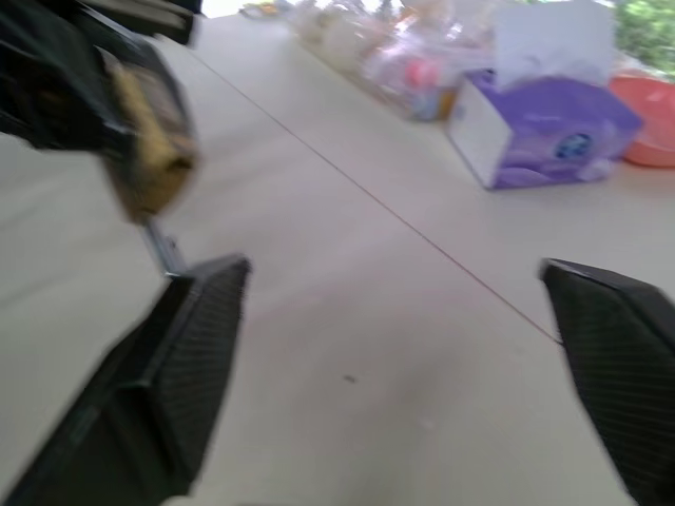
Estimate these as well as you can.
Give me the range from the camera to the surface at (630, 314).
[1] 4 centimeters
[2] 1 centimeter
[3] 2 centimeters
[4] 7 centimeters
[4] 7 centimeters

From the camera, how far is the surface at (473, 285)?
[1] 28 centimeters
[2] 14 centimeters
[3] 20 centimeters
[1] 28 centimeters

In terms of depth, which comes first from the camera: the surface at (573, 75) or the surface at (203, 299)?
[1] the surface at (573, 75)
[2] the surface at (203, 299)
[2] the surface at (203, 299)

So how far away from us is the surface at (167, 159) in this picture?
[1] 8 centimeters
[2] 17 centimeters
[1] 8 centimeters

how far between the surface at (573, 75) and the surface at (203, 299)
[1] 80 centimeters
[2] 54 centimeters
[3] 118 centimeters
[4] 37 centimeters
[4] 37 centimeters

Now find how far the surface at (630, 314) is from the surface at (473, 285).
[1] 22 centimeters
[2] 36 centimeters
[1] 22 centimeters

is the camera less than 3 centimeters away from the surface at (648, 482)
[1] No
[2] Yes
[1] No

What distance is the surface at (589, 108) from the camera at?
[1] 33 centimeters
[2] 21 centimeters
[1] 33 centimeters

